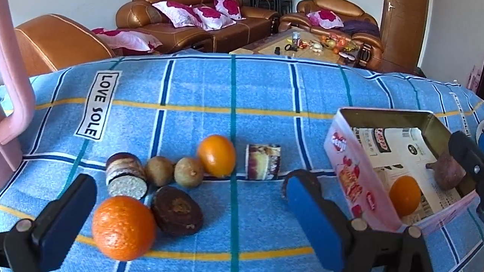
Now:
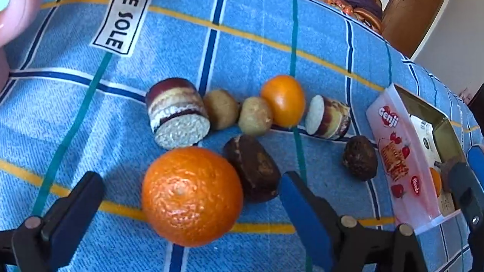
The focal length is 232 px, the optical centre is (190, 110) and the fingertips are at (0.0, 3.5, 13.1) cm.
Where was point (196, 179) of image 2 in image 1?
[113, 212]
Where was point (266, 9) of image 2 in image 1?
[206, 81]
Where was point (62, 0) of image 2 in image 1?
[54, 102]
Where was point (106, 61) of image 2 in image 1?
[85, 146]
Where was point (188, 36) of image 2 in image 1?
[141, 119]
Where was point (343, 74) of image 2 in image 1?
[291, 116]
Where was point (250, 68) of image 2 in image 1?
[193, 134]
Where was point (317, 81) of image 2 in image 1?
[260, 131]
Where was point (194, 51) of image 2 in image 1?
[146, 130]
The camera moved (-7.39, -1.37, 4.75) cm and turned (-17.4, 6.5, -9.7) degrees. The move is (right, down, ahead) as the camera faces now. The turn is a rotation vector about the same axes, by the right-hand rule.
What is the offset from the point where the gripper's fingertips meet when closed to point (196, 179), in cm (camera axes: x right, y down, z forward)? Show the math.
In image 1: (113, 212)
Lens distortion: too large to triangulate
Depth ≈ 9.1 cm
Right of the camera = (x - centre x) × depth / focal length = (196 - 190) × 9.1 / 232 = 0.2 cm
Down from the camera = (y - centre y) × depth / focal length = (179 - 110) × 9.1 / 232 = 2.7 cm
From the fingertips = (right, down, depth) - fingertips = (0.2, 2.7, 9.1) - (0.0, 3.5, 13.1) = (0.2, -0.8, -4.0) cm
Is that point where the fingertips would close? maybe
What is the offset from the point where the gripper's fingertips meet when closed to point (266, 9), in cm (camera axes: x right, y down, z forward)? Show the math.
In image 1: (206, 81)
Lens distortion: too large to triangulate
Depth ≈ 20.3 cm
Right of the camera ≈ 7.5 cm
Down from the camera ≈ -9.9 cm
From the fingertips = (right, down, depth) - fingertips = (7.5, -9.9, 20.3) - (0.0, 3.5, 13.1) = (7.5, -13.4, 7.2) cm
Is that point where the fingertips would close? no
